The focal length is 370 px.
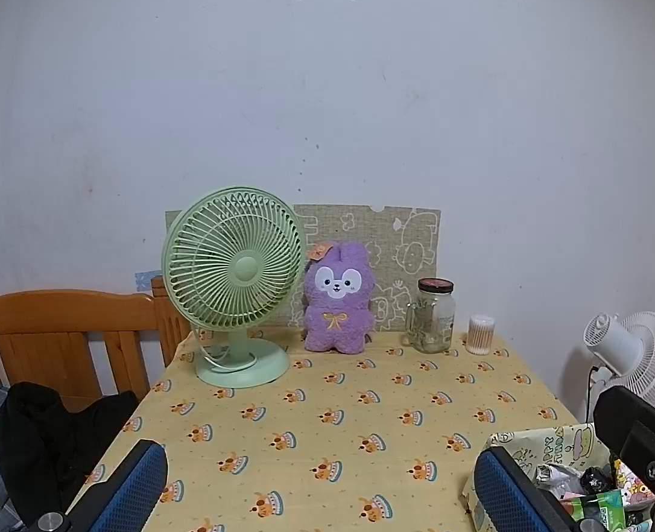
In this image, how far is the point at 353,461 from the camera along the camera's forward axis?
1.358 feet

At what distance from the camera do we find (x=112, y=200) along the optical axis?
29.79 inches

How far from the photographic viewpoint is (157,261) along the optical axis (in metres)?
0.79

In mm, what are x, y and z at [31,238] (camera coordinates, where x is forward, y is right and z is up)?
(758, -774, 117)

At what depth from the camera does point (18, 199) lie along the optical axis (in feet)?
2.41

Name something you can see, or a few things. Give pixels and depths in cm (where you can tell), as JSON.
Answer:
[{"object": "printed board", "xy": [375, 242], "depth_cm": 80.2}, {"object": "glass jar", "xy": [432, 317]}, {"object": "counter", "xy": [345, 447], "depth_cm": 43.9}, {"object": "cotton-swab tub", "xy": [480, 334], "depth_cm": 71.4}, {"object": "purple plush rabbit", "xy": [337, 307], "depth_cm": 71.4}, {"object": "green desk fan", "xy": [234, 290], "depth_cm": 51.5}]

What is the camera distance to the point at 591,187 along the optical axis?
0.78m

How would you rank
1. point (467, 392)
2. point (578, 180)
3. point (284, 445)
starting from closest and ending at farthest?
point (284, 445)
point (467, 392)
point (578, 180)

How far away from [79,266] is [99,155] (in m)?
0.28

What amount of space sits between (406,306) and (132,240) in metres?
0.65

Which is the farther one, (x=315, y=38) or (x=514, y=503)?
(x=315, y=38)

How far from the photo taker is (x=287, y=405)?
54.1 cm

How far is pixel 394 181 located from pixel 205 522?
0.70 meters

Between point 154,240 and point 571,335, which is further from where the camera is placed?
point 571,335

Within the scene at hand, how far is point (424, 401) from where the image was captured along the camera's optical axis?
0.55m

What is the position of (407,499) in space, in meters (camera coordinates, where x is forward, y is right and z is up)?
(0.345, 0.091, -0.252)

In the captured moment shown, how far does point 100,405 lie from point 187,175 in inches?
25.07

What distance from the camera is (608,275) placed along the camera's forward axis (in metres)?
0.83
